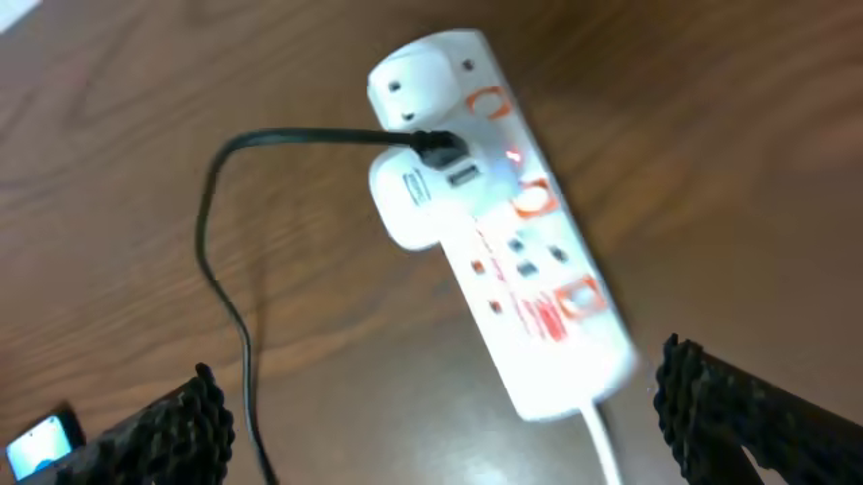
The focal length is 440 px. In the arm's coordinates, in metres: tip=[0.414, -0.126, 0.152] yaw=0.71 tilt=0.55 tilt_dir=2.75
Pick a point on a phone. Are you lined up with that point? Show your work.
Phone: pixel (51, 438)
Spot straight below the gripper: (498, 322)
Error right in the picture ≈ -0.348 m
Error up in the picture ≈ -0.110 m
Picture right, in the arm's axes = (cos(yaw), sin(yaw)) = (cos(0.71), sin(0.71)) = (0.758, 0.652)
Picture up, in the arm's axes = (-sin(yaw), cos(yaw)) = (-0.652, 0.758)
Move = error right · picture right + error up · picture up = -0.348 · (0.758, 0.652) + (-0.110) · (-0.652, 0.758) = (-0.192, -0.310) m
Target = tip + move = (0.414, -0.126) + (-0.192, -0.310) = (0.222, -0.436) m
Distance to move = √((-0.192)² + (-0.310)²) = 0.365 m
Lined up (within 0.02 m)? 0.365 ≥ 0.02, so no
